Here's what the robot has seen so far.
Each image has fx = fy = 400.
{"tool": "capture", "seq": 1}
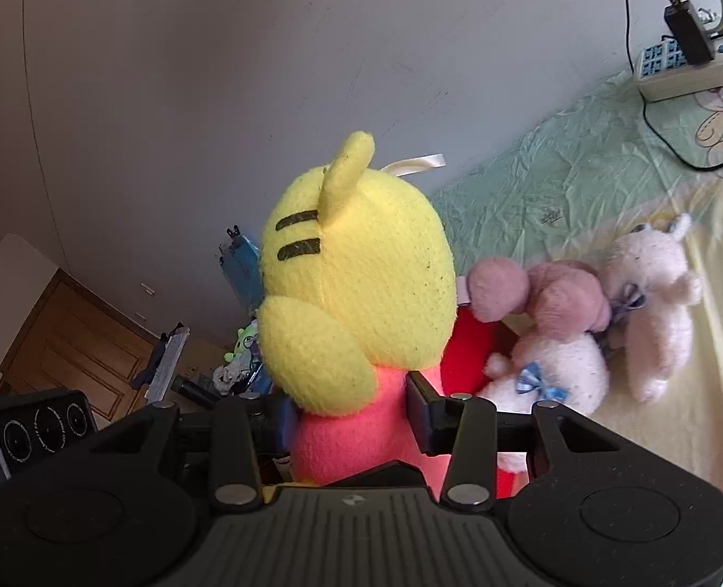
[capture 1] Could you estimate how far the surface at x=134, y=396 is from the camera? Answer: 231.3 cm
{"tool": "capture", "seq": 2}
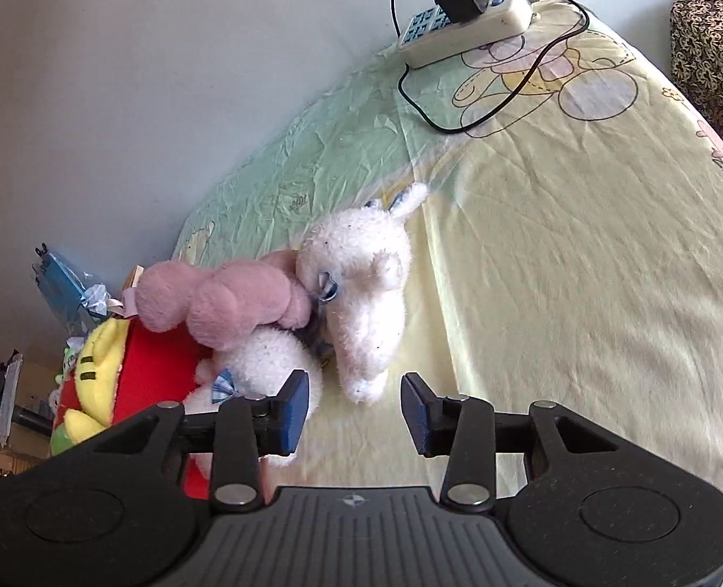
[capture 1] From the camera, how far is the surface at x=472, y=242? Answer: 56.0 cm
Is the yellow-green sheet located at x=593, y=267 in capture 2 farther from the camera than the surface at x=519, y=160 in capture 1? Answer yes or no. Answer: no
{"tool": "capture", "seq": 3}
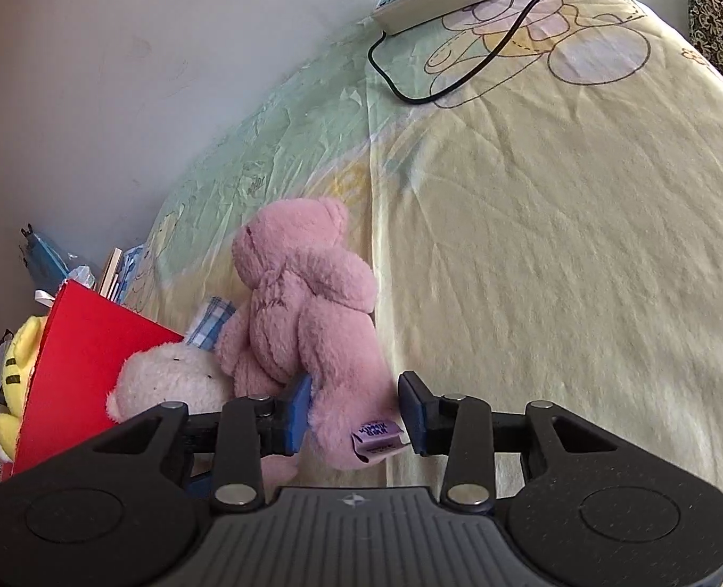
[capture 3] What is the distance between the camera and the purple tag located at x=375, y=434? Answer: 12.5 cm
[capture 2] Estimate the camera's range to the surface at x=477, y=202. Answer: 26.6 cm
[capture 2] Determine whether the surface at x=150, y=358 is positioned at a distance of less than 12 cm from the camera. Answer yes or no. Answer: no
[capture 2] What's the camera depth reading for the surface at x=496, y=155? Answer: 27.3 cm
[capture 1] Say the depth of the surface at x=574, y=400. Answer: 23.6 cm
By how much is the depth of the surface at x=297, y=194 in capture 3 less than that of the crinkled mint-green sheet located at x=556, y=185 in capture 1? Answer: 14.2 cm
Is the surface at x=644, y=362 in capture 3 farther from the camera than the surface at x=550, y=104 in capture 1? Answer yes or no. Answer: no
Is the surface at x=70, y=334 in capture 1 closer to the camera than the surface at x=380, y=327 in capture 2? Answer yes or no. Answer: no
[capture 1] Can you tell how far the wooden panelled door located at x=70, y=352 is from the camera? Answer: 219.0 cm
